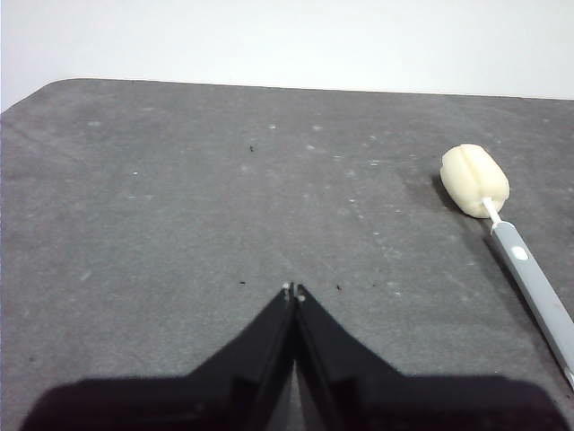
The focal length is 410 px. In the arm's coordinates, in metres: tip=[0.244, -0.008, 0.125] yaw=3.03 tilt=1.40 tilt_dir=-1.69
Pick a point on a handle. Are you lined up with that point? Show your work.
Handle: pixel (552, 318)
Going straight down, the gripper lands: below the image
Gap right in the image ≈ 0.181 m
Gap up in the image ≈ 0.114 m
Image right, in the arm's axes = (cos(yaw), sin(yaw)) = (cos(3.03), sin(3.03)) = (-0.994, 0.111)
Image up, in the arm's axes = (-sin(yaw), cos(yaw)) = (-0.111, -0.994)
Move = gap right × image right + gap up × image up = 0.181 × (-0.994, 0.111) + 0.114 × (-0.111, -0.994) = (-0.193, -0.093) m
New position = tip + move = (0.244, -0.008) + (-0.193, -0.093) = (0.051, -0.101) m
Length of the move = √((-0.193)² + (-0.093)²) = 0.214 m
Lined up (within 0.02 m)? 0.214 ≥ 0.02, so no
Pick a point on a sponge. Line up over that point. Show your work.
Sponge: pixel (471, 175)
Going straight down, the gripper lands: below the image
Gap right in the image ≈ 0.172 m
Gap up in the image ≈ 0.266 m
Image right, in the arm's axes = (cos(yaw), sin(yaw)) = (cos(3.03), sin(3.03)) = (-0.994, 0.111)
Image up, in the arm's axes = (-sin(yaw), cos(yaw)) = (-0.111, -0.994)
Move = gap right × image right + gap up × image up = 0.172 × (-0.994, 0.111) + 0.266 × (-0.111, -0.994) = (-0.200, -0.245) m
New position = tip + move = (0.244, -0.008) + (-0.200, -0.245) = (0.044, -0.253) m
Length of the move = √((-0.200)² + (-0.245)²) = 0.316 m
Lined up before moving (within 0.02 m)? 0.316 ≥ 0.02, so no
